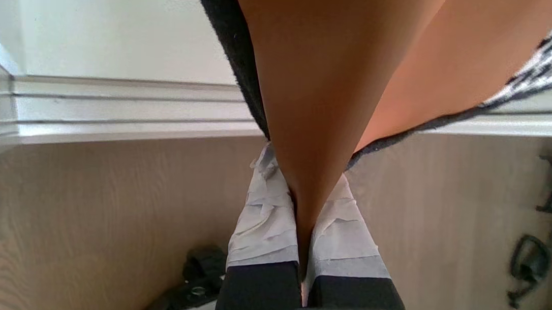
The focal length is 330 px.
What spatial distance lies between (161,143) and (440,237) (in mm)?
1194

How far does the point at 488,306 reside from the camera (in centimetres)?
171.3

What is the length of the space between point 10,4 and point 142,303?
62.8 cm

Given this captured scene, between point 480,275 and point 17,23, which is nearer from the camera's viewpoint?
point 17,23

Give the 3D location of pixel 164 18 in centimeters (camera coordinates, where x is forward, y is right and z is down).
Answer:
(58.6, -19.8, -24.3)

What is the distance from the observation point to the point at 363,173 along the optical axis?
1.070m

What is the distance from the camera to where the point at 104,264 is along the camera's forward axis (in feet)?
2.222

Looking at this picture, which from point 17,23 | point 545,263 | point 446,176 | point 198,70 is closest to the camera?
point 17,23

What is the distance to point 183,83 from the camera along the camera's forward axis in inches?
24.22

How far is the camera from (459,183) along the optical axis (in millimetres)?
1388

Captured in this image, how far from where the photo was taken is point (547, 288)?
6.920ft

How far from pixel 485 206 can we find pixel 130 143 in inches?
61.30

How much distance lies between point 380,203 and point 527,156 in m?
1.102

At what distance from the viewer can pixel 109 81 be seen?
541mm

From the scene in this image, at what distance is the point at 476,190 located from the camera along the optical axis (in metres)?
1.478

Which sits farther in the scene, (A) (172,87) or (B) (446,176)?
(B) (446,176)

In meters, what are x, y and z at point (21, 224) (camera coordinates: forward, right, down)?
(0.589, -0.477, 0.129)

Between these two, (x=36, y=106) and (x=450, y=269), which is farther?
(x=450, y=269)

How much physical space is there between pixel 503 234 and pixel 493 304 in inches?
15.36

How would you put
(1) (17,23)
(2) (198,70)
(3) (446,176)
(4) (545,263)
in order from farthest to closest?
(4) (545,263) → (3) (446,176) → (2) (198,70) → (1) (17,23)

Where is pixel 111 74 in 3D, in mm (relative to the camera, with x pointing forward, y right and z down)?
(543, -275, -135)

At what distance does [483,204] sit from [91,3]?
1670 millimetres

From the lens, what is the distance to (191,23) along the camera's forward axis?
0.614m
